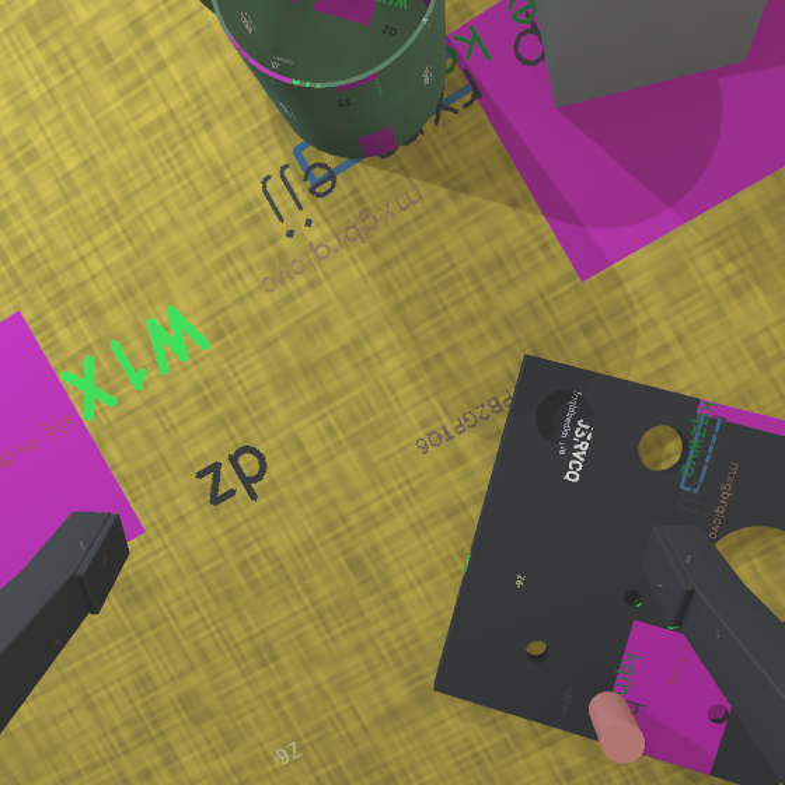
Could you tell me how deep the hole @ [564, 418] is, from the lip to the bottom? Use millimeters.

6 mm.

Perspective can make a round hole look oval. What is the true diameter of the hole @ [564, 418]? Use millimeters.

26 mm.

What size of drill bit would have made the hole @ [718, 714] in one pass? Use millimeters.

9 mm.

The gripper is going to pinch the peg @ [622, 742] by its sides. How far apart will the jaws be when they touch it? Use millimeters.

18 mm.

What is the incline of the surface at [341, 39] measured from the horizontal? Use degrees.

0 degrees.

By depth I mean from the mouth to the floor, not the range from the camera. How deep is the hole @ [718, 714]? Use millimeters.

4 mm.

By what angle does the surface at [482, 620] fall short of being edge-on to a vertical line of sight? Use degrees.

90 degrees.

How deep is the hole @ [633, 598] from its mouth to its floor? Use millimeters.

5 mm.

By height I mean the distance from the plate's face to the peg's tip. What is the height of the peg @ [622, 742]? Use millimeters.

23 mm.

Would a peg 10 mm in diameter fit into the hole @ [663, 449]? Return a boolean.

True

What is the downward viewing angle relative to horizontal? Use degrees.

83 degrees.

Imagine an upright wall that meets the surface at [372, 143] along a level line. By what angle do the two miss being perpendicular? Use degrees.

90 degrees.

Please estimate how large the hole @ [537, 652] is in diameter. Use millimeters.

11 mm.

